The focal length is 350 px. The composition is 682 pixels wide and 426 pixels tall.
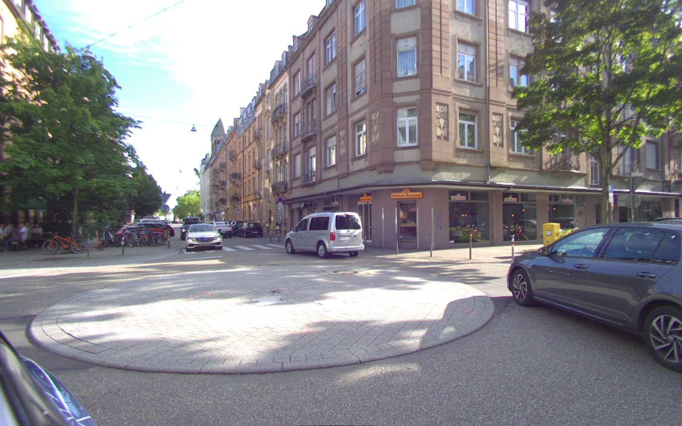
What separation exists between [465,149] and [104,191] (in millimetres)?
20019

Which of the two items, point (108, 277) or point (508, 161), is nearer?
point (108, 277)

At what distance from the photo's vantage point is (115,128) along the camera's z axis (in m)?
17.4

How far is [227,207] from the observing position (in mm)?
65359

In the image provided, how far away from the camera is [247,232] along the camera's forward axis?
32.3 meters

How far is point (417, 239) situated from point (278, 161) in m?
21.3

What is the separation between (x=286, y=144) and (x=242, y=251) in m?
17.0

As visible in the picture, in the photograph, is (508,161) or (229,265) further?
(508,161)

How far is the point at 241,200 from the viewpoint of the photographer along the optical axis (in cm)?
5407

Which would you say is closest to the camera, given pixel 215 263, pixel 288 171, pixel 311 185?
pixel 215 263

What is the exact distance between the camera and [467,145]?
62.1 feet

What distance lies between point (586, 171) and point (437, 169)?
39.1 feet

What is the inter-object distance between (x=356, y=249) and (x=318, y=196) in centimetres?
1069

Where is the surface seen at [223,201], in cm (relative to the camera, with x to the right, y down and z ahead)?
(-2145, -191, 6755)

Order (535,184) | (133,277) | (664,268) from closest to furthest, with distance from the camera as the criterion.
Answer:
1. (664,268)
2. (133,277)
3. (535,184)

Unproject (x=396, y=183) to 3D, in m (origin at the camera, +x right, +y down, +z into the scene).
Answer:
(2.87, -1.32, 16.85)

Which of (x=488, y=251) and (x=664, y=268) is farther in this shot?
(x=488, y=251)

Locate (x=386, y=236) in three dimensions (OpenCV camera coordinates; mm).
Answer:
(2598, 1235, 18102)

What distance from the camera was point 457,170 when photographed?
18207mm

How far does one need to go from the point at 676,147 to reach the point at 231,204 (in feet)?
165

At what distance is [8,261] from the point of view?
1389 cm

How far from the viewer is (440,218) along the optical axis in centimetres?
1750

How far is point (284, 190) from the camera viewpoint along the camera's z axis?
1295 inches
